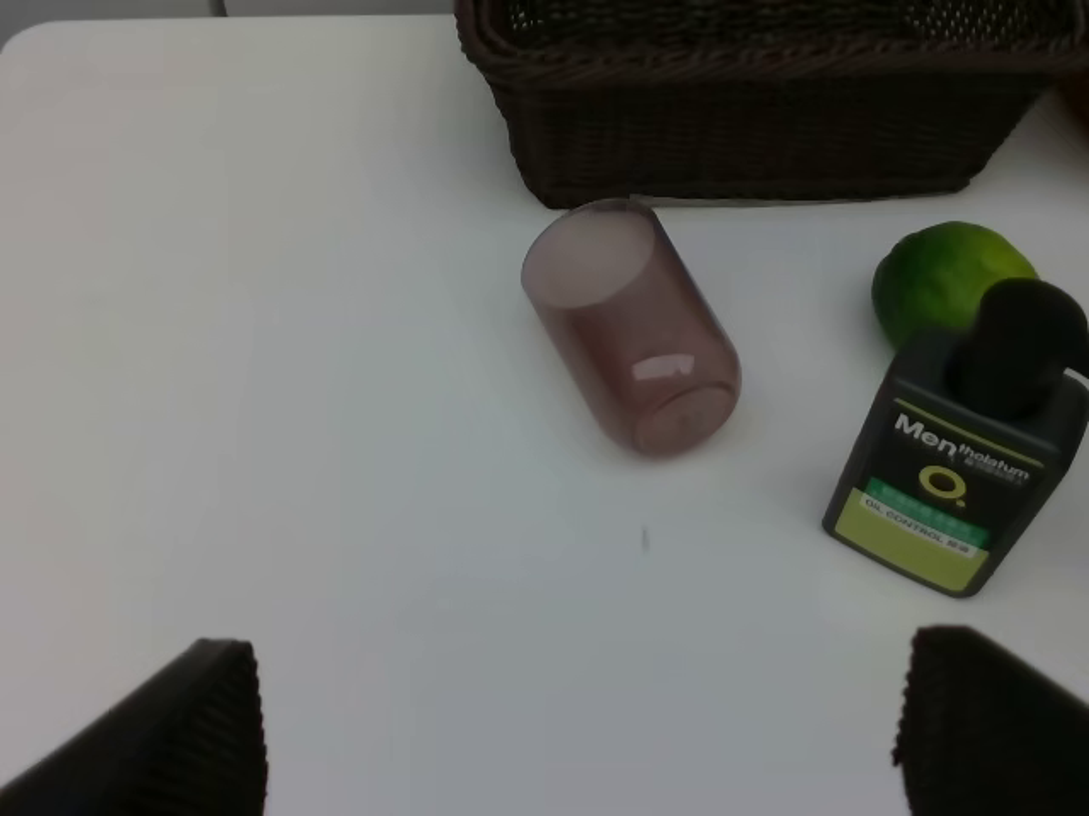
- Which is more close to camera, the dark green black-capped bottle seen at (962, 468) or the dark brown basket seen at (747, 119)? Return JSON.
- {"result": "dark green black-capped bottle"}
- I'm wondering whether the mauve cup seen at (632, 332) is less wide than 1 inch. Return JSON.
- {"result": false}
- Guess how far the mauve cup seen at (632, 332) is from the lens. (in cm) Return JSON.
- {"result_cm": 40.8}
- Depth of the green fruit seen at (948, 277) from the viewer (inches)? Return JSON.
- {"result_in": 17.3}
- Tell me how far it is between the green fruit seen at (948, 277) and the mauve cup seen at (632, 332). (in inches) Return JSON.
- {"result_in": 5.6}
